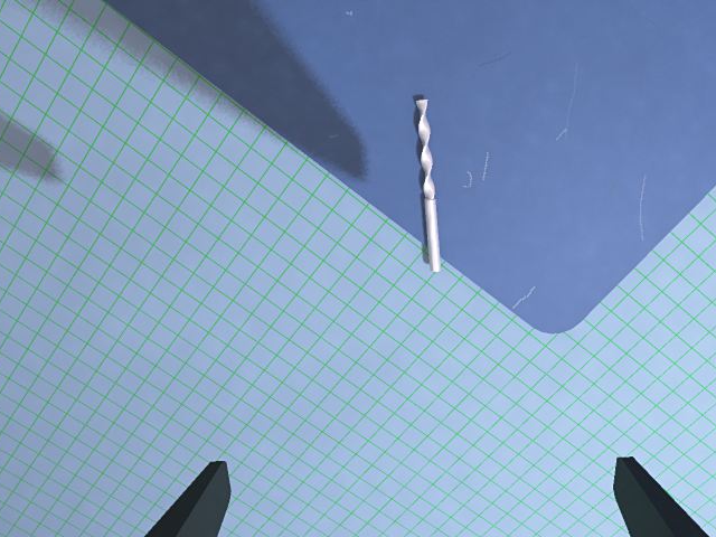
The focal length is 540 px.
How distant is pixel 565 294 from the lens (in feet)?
0.70

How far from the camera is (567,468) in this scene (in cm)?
24.2

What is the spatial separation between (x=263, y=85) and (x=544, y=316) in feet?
0.46

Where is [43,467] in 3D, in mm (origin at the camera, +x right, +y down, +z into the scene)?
(-149, 94, 271)

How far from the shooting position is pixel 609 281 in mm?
208

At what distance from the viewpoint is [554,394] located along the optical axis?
0.755 ft

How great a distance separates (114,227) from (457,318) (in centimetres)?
14.3

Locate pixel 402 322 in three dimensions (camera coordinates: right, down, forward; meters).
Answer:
(0.019, 0.023, 0.226)

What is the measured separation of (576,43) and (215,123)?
13.4cm

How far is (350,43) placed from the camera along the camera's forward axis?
190 mm

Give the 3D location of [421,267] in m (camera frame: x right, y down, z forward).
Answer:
(0.026, 0.000, 0.217)

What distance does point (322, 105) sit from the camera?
199 millimetres

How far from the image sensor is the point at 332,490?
0.26 metres

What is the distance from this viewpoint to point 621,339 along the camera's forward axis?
21.8cm

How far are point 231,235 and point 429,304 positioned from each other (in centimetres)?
8.5

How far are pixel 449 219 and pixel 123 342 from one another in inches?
5.90

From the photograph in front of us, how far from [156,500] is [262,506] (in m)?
0.05

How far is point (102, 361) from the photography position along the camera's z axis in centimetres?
24.8
